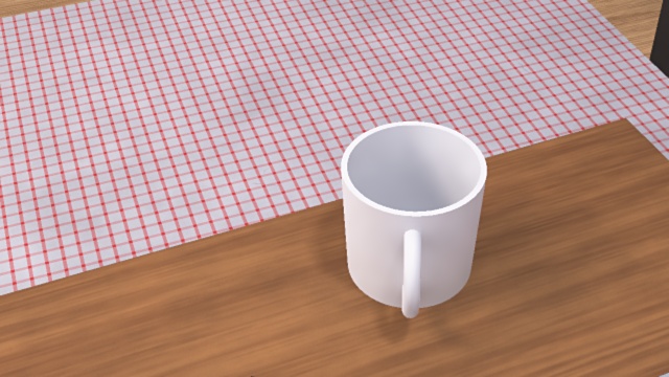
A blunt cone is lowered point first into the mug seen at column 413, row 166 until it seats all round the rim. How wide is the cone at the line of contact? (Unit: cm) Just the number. 8.1
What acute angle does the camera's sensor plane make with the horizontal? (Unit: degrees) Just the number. 48
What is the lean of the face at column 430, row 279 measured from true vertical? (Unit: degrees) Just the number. 2
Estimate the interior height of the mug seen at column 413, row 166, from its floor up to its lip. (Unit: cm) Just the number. 7.9
